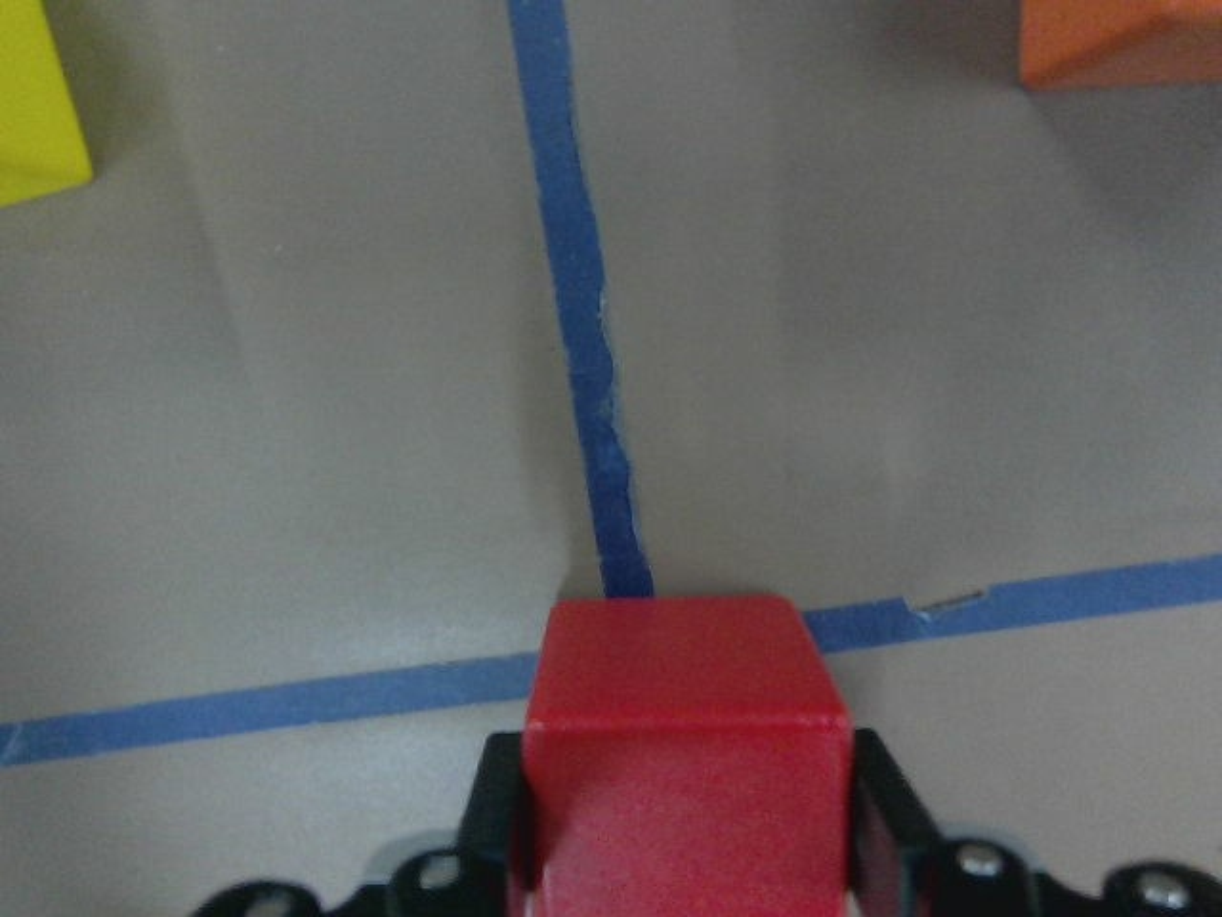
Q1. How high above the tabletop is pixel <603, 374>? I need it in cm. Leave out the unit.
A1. 0.0

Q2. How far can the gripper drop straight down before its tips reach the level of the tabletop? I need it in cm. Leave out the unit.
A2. 2.5

